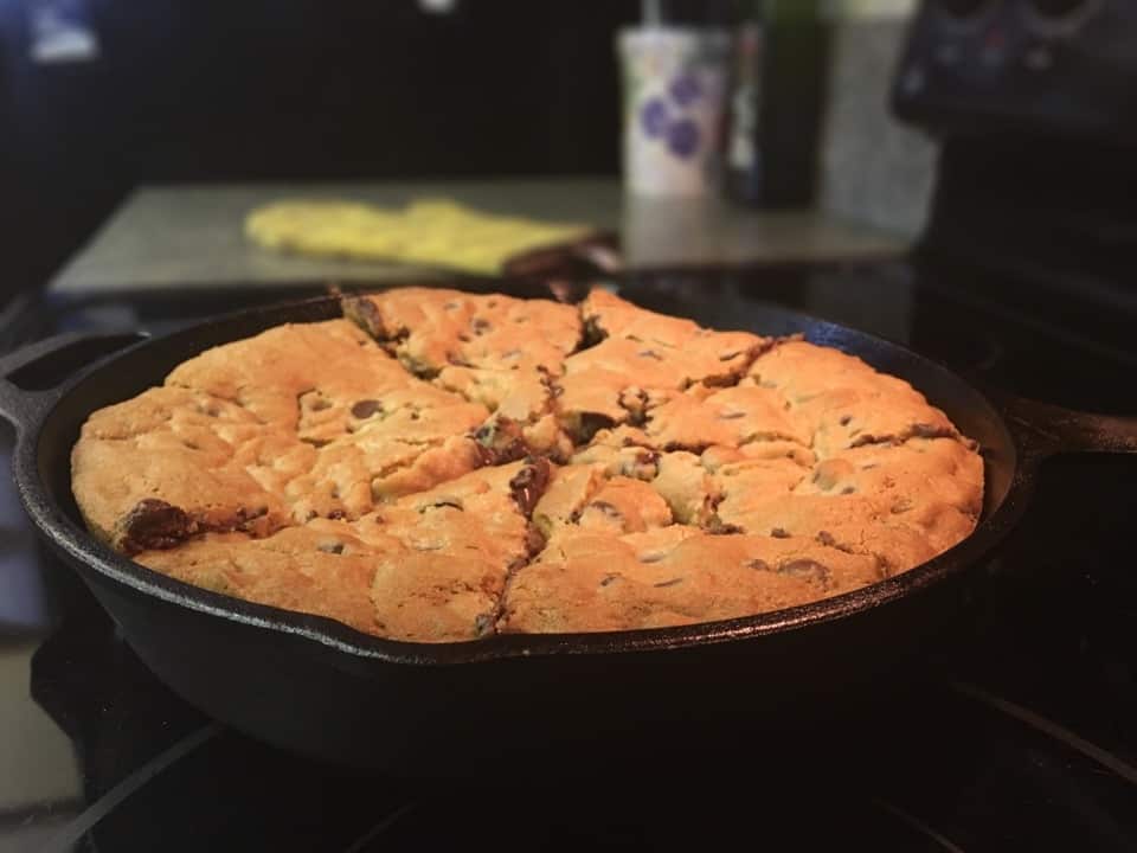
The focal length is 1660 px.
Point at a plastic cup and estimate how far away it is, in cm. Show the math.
Location: (673, 109)
Opposite edges: (672, 194), (675, 27)
Size in pixels = sqrt((675 - 672)^2 + (194 - 27)^2) = 167 px
Physical size: about 12.7 cm
Distance = focal length * physical size / size in pixels = 1660 * 12.7 / 167 = 126.2 cm
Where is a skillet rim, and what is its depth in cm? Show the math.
Location: (496, 646)
Opposite edges: (42, 532), (972, 560)
Size in pixels = sqrt((972 - 42)^2 + (560 - 532)^2) = 930 px
Physical size: about 25.6 cm
Distance = focal length * physical size / size in pixels = 1660 * 25.6 / 930 = 45.7 cm
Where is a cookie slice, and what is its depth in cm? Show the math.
Location: (384, 560)
Opposite edges: (139, 560), (533, 543)
Size in pixels = sqrt((533 - 139)^2 + (560 - 543)^2) = 394 px
Physical size: about 12.4 cm
Distance = focal length * physical size / size in pixels = 1660 * 12.4 / 394 = 52.2 cm
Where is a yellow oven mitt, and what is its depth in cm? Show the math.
Location: (406, 233)
Opposite edges: (245, 226), (591, 233)
Size in pixels = sqrt((591 - 245)^2 + (233 - 226)^2) = 346 px
Physical size: about 22.1 cm
Distance = focal length * physical size / size in pixels = 1660 * 22.1 / 346 = 106.0 cm
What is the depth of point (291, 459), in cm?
59.8
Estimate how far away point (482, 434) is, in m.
0.61
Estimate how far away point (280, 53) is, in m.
1.35
